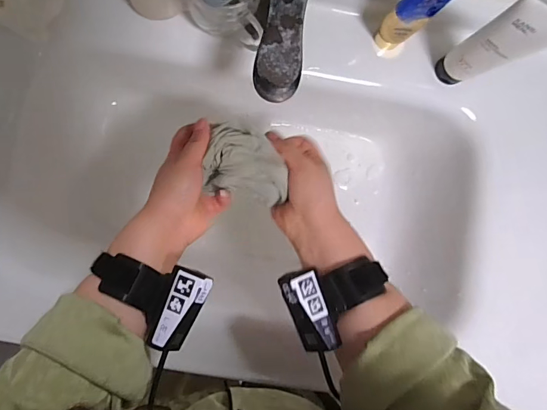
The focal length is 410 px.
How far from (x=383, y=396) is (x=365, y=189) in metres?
0.34

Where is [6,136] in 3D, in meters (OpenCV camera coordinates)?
(-0.315, -0.081, 0.440)

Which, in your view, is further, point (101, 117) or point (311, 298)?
point (101, 117)

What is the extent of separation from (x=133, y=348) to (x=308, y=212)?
199 millimetres

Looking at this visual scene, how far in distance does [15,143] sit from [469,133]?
1.840 feet

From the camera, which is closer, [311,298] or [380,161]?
[311,298]

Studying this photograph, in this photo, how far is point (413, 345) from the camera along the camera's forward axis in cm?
35.6

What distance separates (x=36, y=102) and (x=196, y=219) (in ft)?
0.84

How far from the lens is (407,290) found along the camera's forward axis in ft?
1.91

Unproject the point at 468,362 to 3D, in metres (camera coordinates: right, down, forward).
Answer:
(0.158, 0.128, 0.375)

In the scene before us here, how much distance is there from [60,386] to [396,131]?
51.8cm

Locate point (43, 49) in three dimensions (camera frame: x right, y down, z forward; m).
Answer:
(-0.272, -0.184, 0.438)

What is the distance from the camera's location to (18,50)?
0.42 m

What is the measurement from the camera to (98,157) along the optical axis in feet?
1.71

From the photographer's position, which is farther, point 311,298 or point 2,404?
point 311,298

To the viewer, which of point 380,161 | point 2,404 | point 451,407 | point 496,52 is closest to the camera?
point 2,404

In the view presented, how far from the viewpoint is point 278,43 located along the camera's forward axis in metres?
0.34

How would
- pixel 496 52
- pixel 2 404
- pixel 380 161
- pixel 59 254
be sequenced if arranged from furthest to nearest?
1. pixel 380 161
2. pixel 59 254
3. pixel 496 52
4. pixel 2 404

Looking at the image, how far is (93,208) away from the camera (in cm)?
51.5

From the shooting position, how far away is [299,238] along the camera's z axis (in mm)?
415

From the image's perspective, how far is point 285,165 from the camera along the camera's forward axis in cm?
41.7

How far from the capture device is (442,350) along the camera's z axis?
0.36m

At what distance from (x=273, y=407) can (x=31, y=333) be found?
0.21 m
